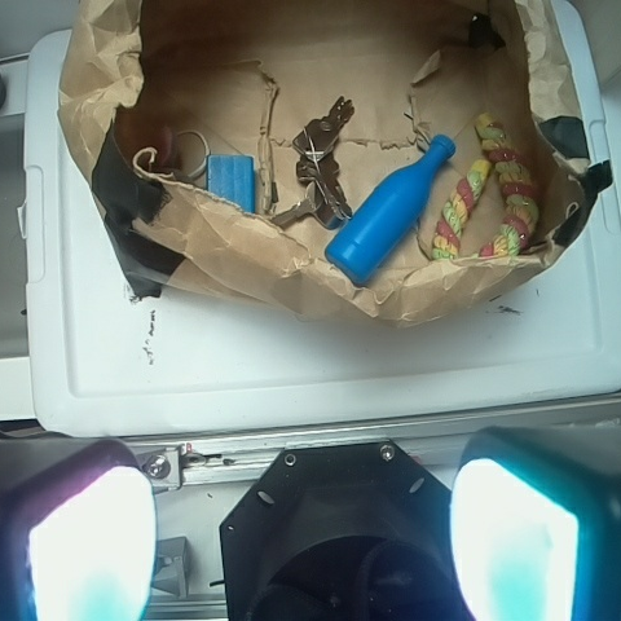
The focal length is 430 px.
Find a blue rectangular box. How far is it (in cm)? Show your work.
Pixel: (232, 176)
Edges: (207, 183), (254, 183)
Size in pixels = 254 - 207 = 47 px
Physical size ≈ 2.9 cm
Depth = focal length · physical size / size in pixels = 430 · 2.9 / 47 = 26.5 cm
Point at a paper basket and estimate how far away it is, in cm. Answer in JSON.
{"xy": [282, 265], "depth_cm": 16.2}
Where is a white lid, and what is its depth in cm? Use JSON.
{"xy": [320, 356], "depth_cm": 28.1}
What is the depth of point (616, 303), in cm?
27.8
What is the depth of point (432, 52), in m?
0.286
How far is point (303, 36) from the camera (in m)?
0.288
